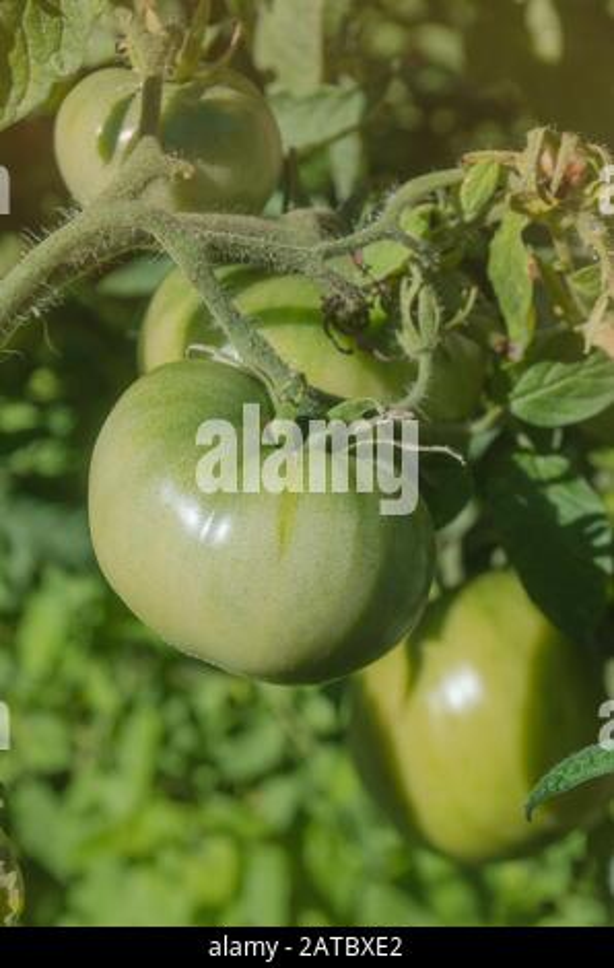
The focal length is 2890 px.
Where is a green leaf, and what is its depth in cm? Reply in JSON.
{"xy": [514, 279], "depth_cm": 70.4}
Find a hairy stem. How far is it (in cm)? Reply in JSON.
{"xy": [233, 320], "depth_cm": 63.2}
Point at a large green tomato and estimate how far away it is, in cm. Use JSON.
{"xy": [246, 542], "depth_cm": 61.8}
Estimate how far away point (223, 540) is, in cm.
61.9
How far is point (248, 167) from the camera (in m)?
0.725
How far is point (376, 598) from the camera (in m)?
0.626
